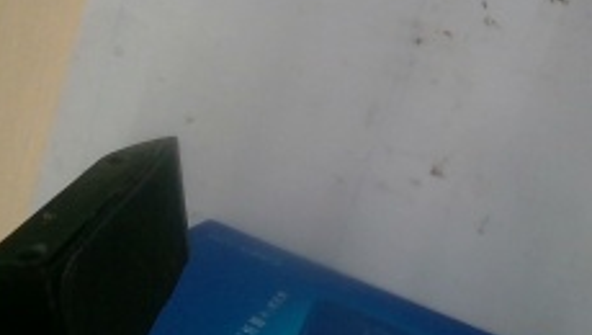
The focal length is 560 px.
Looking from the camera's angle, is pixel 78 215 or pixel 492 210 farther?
pixel 492 210

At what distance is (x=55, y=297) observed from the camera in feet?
0.213

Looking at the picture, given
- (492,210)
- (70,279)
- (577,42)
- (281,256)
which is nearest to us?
(70,279)

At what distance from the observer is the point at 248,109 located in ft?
1.136

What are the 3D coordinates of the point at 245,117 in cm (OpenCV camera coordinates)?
(-3.0, -3.1, 34.7)

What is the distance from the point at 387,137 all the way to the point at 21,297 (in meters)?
0.274

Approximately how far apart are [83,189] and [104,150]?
313 mm

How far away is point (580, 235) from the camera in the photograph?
30.2 centimetres

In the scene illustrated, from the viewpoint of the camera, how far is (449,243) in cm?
32.3

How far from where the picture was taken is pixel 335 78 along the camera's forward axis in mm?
327

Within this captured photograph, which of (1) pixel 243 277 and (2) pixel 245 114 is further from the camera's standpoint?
(2) pixel 245 114

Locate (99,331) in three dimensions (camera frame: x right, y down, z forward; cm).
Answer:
(-2.4, 2.0, 7.4)

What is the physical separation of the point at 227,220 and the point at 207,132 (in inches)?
2.23

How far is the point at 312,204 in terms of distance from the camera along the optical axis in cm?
34.4

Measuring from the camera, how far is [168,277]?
9.5cm

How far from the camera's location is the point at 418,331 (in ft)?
0.977

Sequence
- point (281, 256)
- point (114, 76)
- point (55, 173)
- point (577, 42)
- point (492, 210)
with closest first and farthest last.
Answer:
point (577, 42)
point (492, 210)
point (281, 256)
point (114, 76)
point (55, 173)

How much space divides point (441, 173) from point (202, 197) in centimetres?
15.1

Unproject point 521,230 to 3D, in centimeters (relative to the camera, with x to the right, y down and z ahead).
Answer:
(12.9, 3.6, 31.1)

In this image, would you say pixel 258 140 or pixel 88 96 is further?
pixel 88 96

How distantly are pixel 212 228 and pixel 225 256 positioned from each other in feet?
0.131

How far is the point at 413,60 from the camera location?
313 mm

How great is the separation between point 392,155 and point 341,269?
3.04 inches
